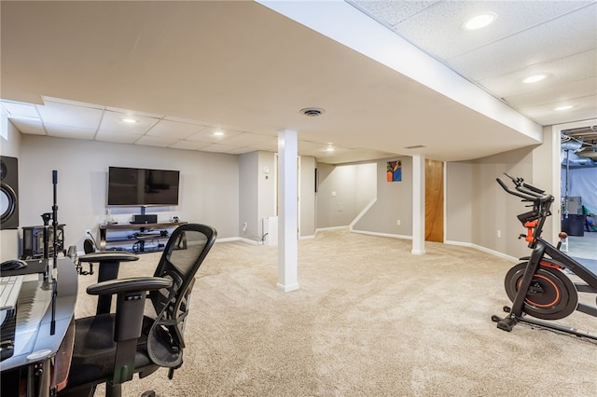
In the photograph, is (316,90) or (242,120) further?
(242,120)

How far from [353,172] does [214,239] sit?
885 centimetres

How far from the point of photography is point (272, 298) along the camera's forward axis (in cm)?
330

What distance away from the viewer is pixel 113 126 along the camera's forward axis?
4.36 meters

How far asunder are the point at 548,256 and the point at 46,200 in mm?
7255

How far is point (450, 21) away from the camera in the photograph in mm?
1806

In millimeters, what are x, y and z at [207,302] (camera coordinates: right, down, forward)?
(-1015, 1161, 3182)

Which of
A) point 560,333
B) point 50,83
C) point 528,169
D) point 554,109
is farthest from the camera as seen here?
point 528,169

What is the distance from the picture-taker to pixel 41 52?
1.67 metres

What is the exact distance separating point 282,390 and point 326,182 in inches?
295

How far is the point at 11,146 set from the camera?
13.4 ft

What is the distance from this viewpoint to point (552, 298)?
8.21 ft

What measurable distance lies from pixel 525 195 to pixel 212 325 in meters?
3.21

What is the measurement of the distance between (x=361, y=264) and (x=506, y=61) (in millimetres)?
3486

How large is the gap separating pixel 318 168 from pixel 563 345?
6.95 meters

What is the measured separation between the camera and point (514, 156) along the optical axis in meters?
5.14

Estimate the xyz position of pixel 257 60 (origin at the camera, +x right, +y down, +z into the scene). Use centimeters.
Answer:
(-25, -85, 175)

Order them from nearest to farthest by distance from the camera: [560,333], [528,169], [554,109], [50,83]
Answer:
[50,83]
[560,333]
[554,109]
[528,169]

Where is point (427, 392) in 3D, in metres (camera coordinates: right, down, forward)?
(0.79, 1.19, 1.75)

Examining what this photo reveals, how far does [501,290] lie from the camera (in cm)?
358

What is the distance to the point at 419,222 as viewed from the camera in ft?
19.1

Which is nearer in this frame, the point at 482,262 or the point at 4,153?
the point at 4,153
